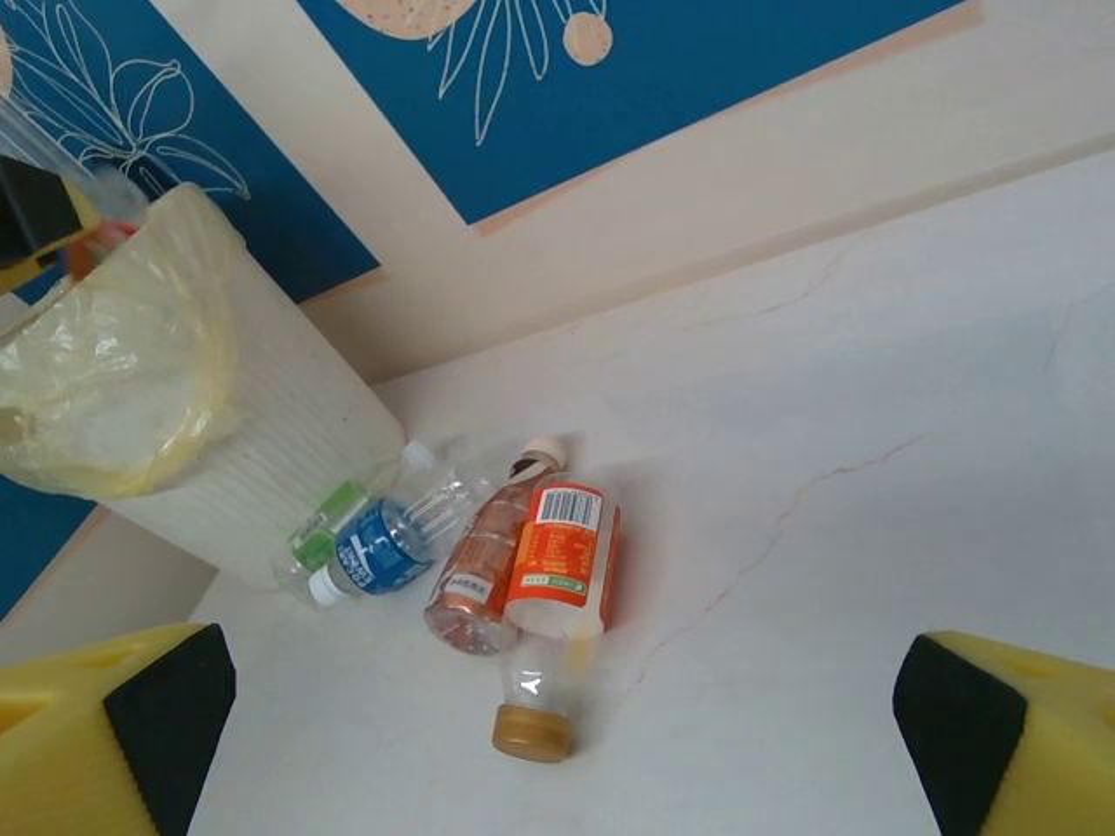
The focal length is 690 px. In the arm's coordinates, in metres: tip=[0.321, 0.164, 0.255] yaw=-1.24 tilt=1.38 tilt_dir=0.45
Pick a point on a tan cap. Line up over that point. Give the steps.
Tan cap: at (535, 735)
Going straight down, the gripper lands: below the image
Offset right in the image ≈ -0.145 m
Offset up in the image ≈ 0.109 m
Image right, in the arm's axes = (cos(yaw), sin(yaw)) = (cos(-1.24), sin(-1.24)) = (0.325, -0.946)
Image up, in the arm's axes = (-sin(yaw), cos(yaw)) = (0.946, 0.325)
Move = offset right × image right + offset up × image up = -0.145 × (0.325, -0.946) + 0.109 × (0.946, 0.325) = (0.056, 0.173) m
Goal = tip + move = (0.321, 0.164) + (0.056, 0.173) = (0.377, 0.337) m
Length of the move = √(0.056² + 0.173²) = 0.182 m
Lined up already (within 0.02 m)? 0.182 ≥ 0.02, so no
